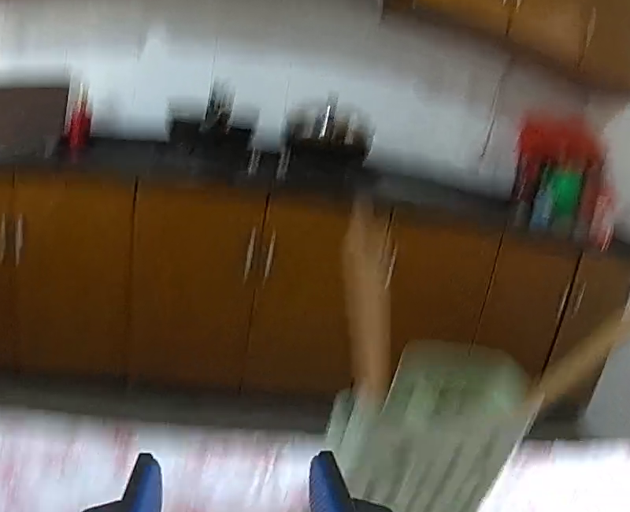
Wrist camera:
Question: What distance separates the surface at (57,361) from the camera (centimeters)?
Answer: Depth: 135.2 cm.

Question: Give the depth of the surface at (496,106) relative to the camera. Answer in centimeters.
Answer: 200.1 cm.

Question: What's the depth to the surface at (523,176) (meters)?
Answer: Maybe 1.988 m.

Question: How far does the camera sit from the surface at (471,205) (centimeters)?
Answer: The camera is 175.0 cm from the surface at (471,205).

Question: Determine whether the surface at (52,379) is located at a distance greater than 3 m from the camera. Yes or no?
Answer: no

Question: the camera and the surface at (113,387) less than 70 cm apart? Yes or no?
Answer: no

